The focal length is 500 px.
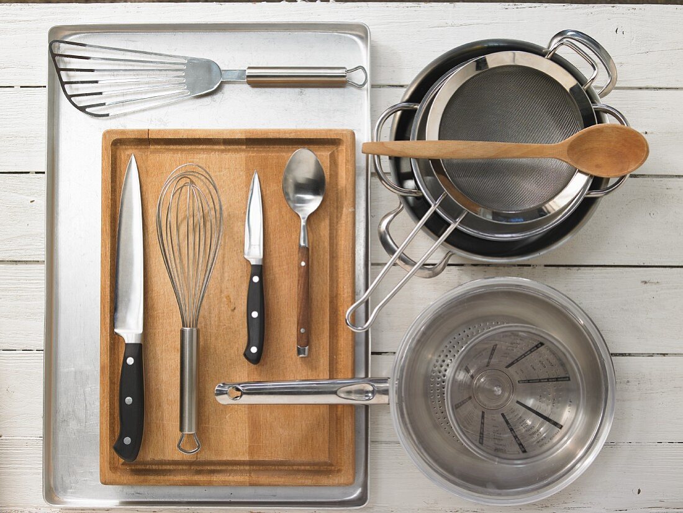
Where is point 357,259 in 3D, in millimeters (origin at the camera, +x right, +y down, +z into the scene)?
(18, 3, 541)

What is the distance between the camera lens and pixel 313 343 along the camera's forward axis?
53cm

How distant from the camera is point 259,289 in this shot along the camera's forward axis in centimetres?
52

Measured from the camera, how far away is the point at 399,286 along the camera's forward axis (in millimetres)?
488

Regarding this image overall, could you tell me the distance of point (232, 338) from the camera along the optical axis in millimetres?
533

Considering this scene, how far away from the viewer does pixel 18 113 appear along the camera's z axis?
21.9 inches

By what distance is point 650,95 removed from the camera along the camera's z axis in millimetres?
553

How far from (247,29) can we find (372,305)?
0.33 meters

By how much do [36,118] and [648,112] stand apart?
0.67m

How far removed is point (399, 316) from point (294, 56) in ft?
1.00

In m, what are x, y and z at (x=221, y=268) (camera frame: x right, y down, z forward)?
(-0.13, 0.01, 0.54)

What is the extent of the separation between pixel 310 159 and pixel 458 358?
0.81 ft

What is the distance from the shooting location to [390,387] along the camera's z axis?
48cm

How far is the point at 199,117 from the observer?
0.55 metres

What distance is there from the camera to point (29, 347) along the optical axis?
1.80 feet

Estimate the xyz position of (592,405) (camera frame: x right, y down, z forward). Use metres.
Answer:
(0.25, 0.15, 0.50)

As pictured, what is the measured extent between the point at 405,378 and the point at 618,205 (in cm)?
30
